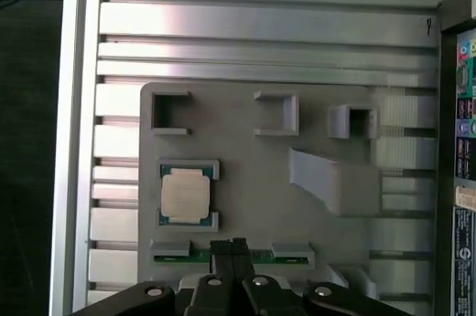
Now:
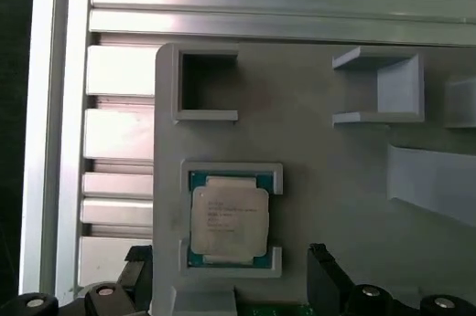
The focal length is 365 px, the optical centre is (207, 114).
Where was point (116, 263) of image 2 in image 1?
[116, 225]
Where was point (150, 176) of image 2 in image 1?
[137, 168]
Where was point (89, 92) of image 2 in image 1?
[97, 114]
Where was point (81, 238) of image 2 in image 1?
[93, 209]
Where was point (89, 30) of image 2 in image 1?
[97, 74]
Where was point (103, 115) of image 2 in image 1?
[107, 129]
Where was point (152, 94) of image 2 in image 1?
[139, 116]
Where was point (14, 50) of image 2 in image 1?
[24, 61]
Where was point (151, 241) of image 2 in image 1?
[137, 210]
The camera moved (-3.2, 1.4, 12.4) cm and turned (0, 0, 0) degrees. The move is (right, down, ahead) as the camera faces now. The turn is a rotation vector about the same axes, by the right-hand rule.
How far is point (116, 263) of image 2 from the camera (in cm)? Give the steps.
Same point in image 1: (116, 225)
Lens distortion: small
With the camera's turn undone = (116, 225) rotated by (0, 0, 0) degrees = (116, 225)
Shift in y = 225 − 263 = -38 px
Pixels from centre = 225 − 114 = 111 px
Depth = (focal length × move down − pixels from centre × move ahead) / shift = (365 × 1.4 − 111 × 12.4) / (-38) = (511 − 1376.4) / (-38) = -865.4 / (-38) = 22.8 cm
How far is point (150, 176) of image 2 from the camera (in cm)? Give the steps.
Same point in image 1: (137, 168)
Lens distortion: small
With the camera's turn undone = (137, 168) rotated by (0, 0, 0) degrees = (137, 168)
Shift in x = 137 − 150 = -13 px
Pixels from centre = 137 − 207 = -70 px
Depth = (focal length × move right − pixels from centre × move ahead) / shift = (365 × (-3.2) − (-70) × 12.4) / (-13) = (-1168 − (-868)) / (-13) = -300 / (-13) = 23.1 cm
